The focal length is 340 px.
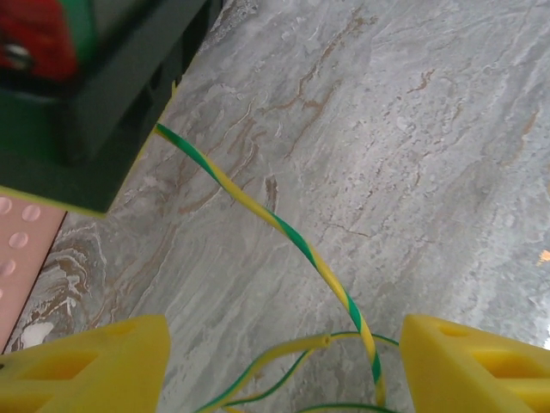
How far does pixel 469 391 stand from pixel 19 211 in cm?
19.7

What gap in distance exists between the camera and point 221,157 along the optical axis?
17.6 cm

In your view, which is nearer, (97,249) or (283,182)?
(283,182)

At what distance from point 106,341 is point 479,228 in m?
0.134

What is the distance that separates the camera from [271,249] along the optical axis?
15.5 centimetres

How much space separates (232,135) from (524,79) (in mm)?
136

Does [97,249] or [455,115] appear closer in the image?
[455,115]

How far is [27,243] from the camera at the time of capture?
174 millimetres

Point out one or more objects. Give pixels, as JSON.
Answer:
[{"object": "thin green-and-yellow striped cable", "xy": [258, 211]}]

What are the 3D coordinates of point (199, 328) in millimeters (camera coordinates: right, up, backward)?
(-37, -56, -155)

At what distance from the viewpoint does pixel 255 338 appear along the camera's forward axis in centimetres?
14.7

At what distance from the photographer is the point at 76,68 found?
0.105 ft

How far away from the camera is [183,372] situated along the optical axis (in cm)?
15.2

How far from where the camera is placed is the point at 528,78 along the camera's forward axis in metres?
0.143

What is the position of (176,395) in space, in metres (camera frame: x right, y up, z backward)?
(-0.046, -0.084, -0.150)

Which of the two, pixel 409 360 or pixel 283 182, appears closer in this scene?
pixel 409 360

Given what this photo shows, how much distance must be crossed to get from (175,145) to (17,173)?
11.0cm

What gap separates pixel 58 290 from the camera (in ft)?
0.601
